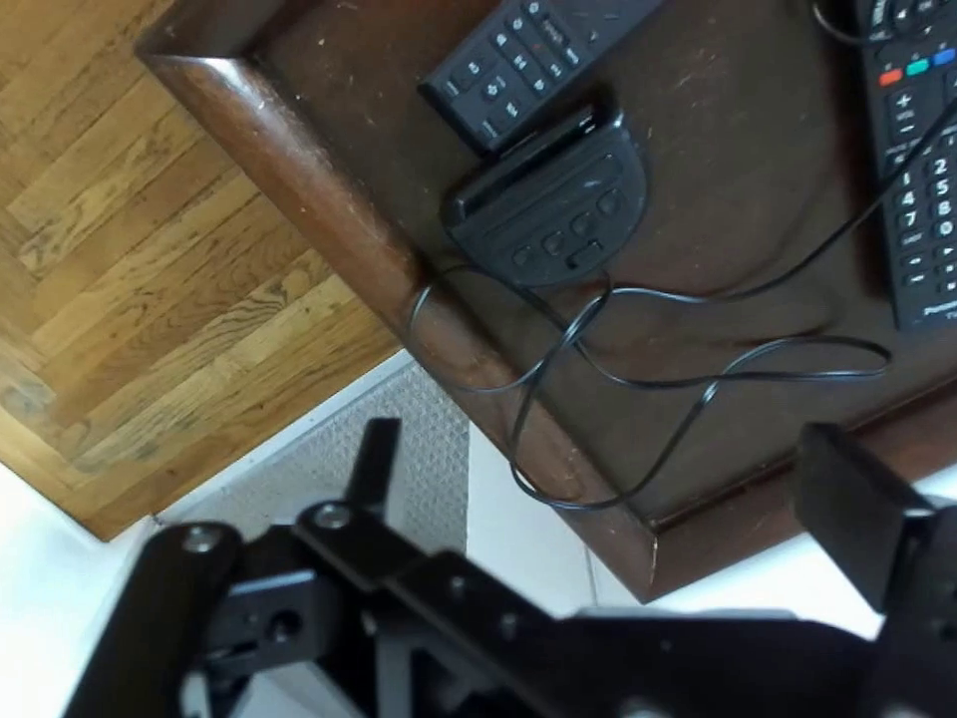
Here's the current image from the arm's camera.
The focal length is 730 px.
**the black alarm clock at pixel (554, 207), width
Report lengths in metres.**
Approximately 0.089 metres.

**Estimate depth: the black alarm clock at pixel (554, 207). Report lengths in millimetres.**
About 330 millimetres from the camera.

